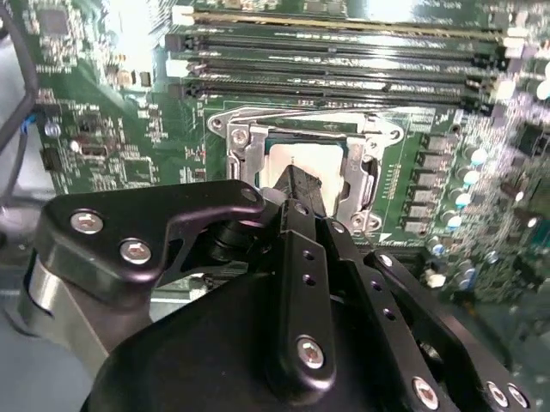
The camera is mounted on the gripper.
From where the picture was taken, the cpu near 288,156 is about 180 millimeters away.
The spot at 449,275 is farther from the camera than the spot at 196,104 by 55 millimeters.
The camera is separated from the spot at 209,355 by 63 millimeters.
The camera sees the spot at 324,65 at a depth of 164 millimeters.
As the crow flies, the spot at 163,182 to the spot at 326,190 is 93 millimeters.
